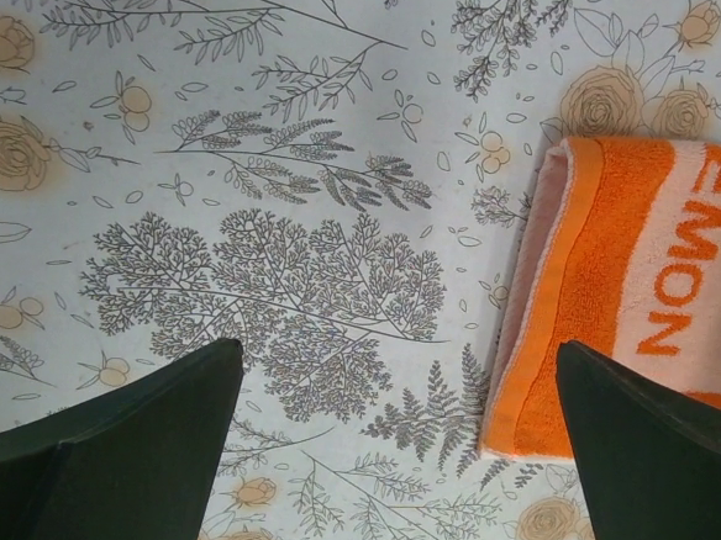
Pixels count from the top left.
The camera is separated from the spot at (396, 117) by 22 centimetres.
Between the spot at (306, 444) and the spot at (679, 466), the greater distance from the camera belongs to the spot at (306, 444).
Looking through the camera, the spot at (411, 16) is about 21 centimetres away.
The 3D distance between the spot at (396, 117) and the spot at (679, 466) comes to 17 centimetres.
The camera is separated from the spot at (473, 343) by 26 centimetres.
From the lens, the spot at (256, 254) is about 23 centimetres away.
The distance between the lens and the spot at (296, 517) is 29 centimetres.
